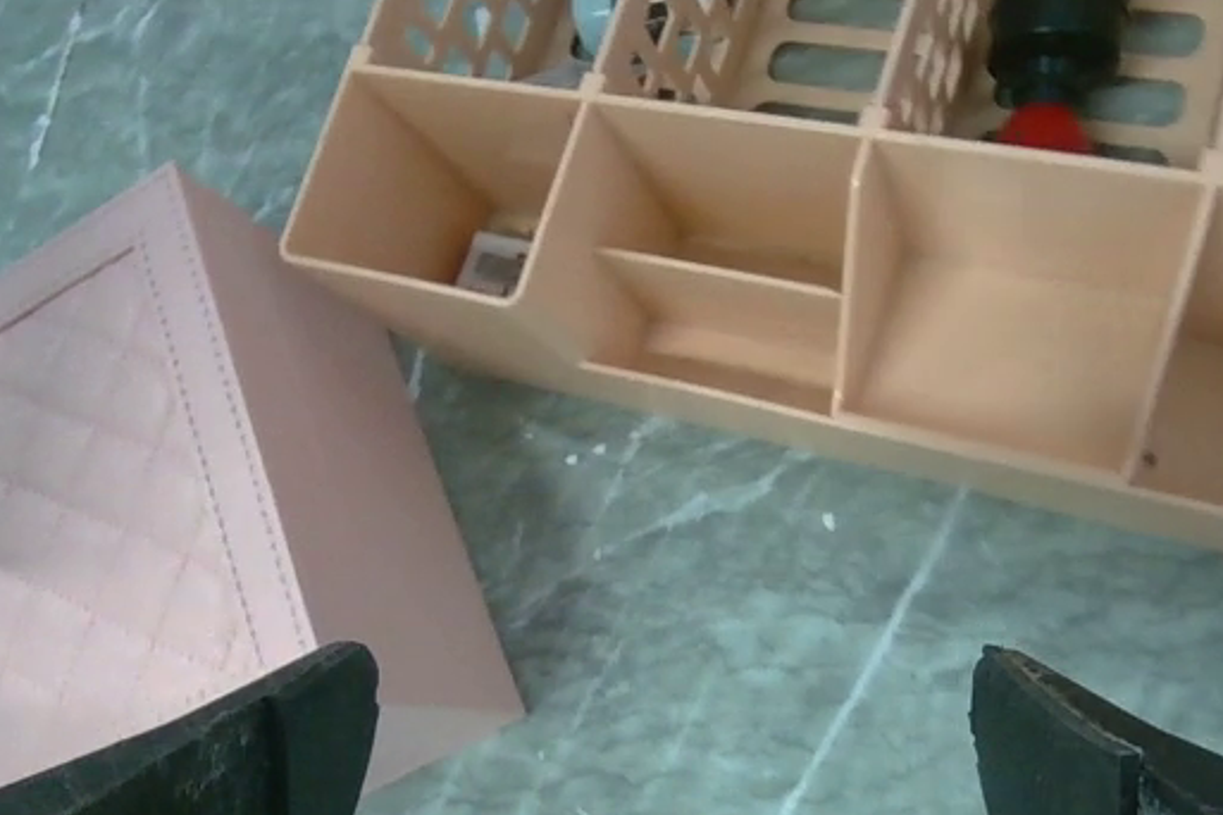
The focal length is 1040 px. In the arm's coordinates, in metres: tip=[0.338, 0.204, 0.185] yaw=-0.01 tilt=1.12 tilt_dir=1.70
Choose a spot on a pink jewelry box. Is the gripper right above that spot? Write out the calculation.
Pink jewelry box: at (98, 501)
Going straight down, the gripper lands at: (860, 735)
Gap right in the image ≈ -0.190 m
Gap up in the image ≈ 0.060 m
Image right, in the arm's axes = (cos(yaw), sin(yaw)) = (cos(-0.01), sin(-0.01)) = (1.000, -0.010)
Image up, in the arm's axes = (-sin(yaw), cos(yaw)) = (0.010, 1.000)
Move = gap right * image right + gap up * image up = -0.190 * (1.000, -0.010) + 0.060 * (0.010, 1.000) = (-0.189, 0.062) m
New position = tip + move = (0.338, 0.204) + (-0.189, 0.062) = (0.149, 0.266) m
Length of the move = sqrt((-0.189)^2 + 0.062^2) = 0.199 m
Lined up (within 0.02 m)? 0.199 >= 0.02, so no
